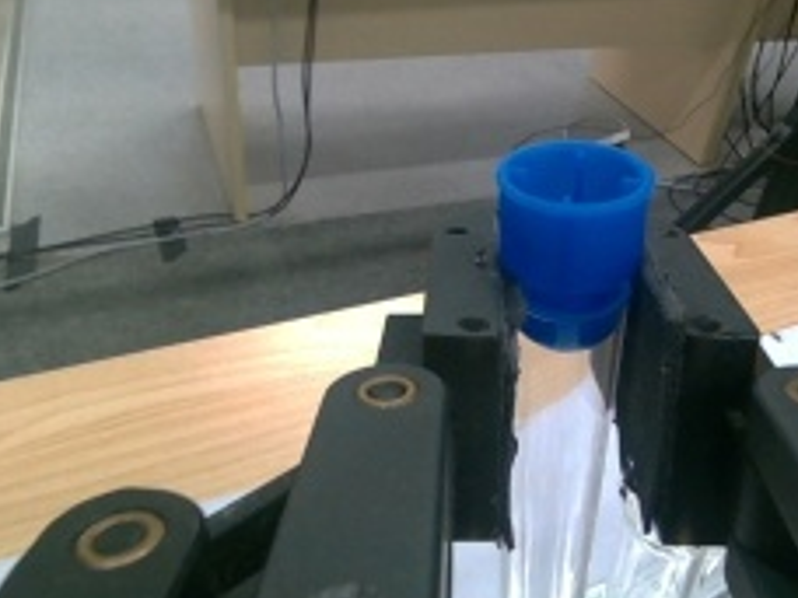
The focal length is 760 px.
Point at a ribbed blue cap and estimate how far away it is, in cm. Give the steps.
Pixel: (596, 173)
Opposite edges: (502, 244), (642, 244)
Apparent size = 642 - 502 = 140 px
Physical size ~ 1.7 cm
Distance from the camera = focal length * physical size / apparent size = 760 * 1.7 / 140 = 9.2 cm
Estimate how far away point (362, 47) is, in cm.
146.3
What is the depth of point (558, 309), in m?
0.093
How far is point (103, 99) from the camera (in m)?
1.955
